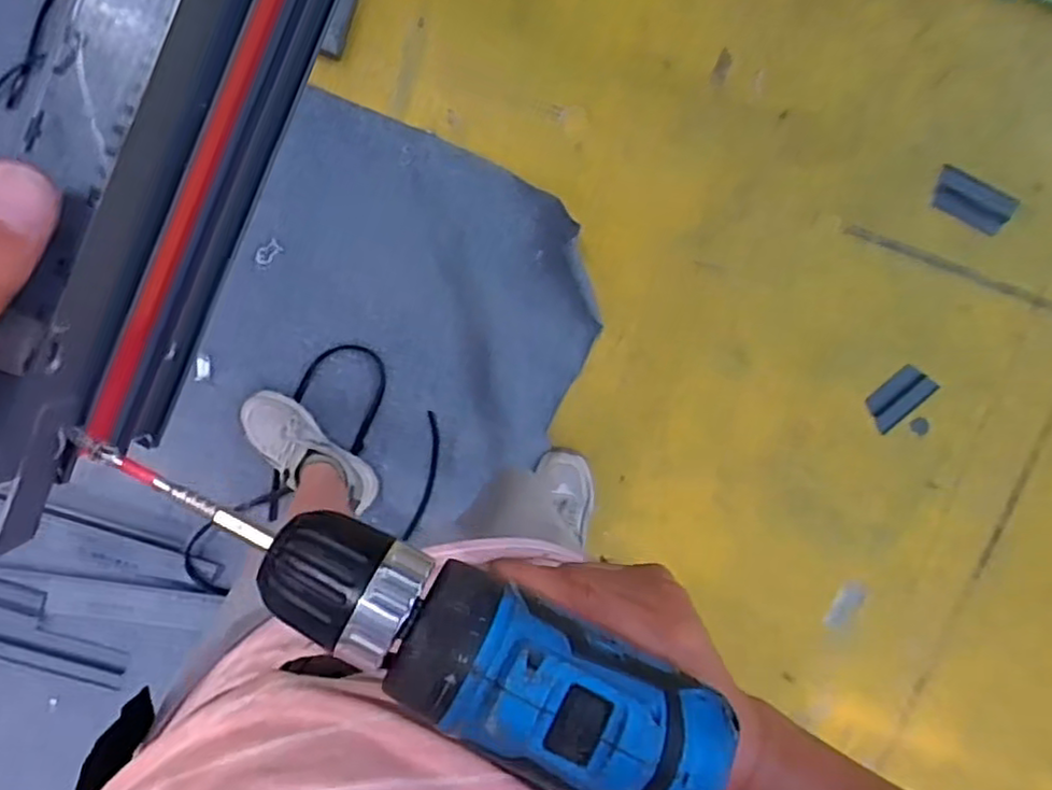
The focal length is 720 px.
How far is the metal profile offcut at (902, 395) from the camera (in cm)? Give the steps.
Edges: (876, 428), (934, 380)
Actual size ≈ 13.1 cm
Apparent size = √((934 - 876)² + (428 - 380)²) = 75 px
Distance = focal length × actual size / apparent size = 720 × 13.1 / 75 = 125.8 cm
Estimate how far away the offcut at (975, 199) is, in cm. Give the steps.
Edges: (936, 182), (1010, 220)
Actual size ≈ 13.9 cm
Apparent size = √((1010 - 936)² + (220 - 182)²) = 83 px
Distance = focal length × actual size / apparent size = 720 × 13.9 / 83 = 120.6 cm
